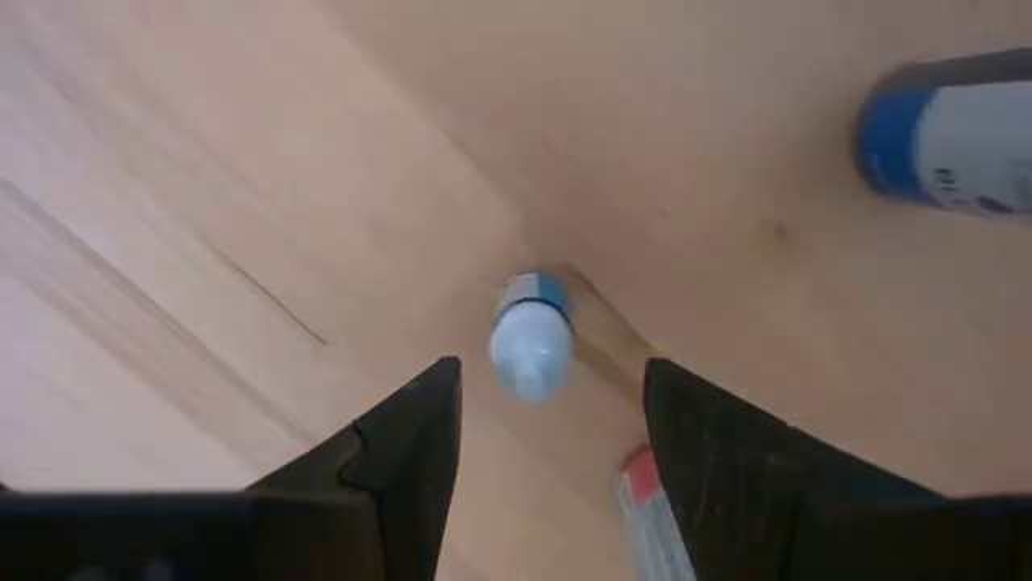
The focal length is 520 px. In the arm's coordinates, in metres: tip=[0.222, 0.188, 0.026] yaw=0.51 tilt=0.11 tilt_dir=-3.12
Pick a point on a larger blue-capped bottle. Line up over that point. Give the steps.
Larger blue-capped bottle: pixel (952, 139)
Spot straight below the gripper: (565, 371)
Offset right in the picture ~ 0.074 m
Offset up in the picture ~ 0.048 m
Picture right, in the arm's axes = (cos(yaw), sin(yaw)) = (cos(0.51), sin(0.51)) = (0.873, 0.488)
Picture up, in the arm's axes = (-sin(yaw), cos(yaw)) = (-0.488, 0.873)
Move = offset right * picture right + offset up * picture up = 0.074 * (0.873, 0.488) + 0.048 * (-0.488, 0.873) = (0.041, 0.078) m
Target = tip + move = (0.222, 0.188) + (0.041, 0.078) = (0.263, 0.266) m
Distance to move = sqrt(0.041**2 + 0.078**2) = 0.088 m
Already lined up (within 0.02 m)? 0.088 >= 0.02, so no
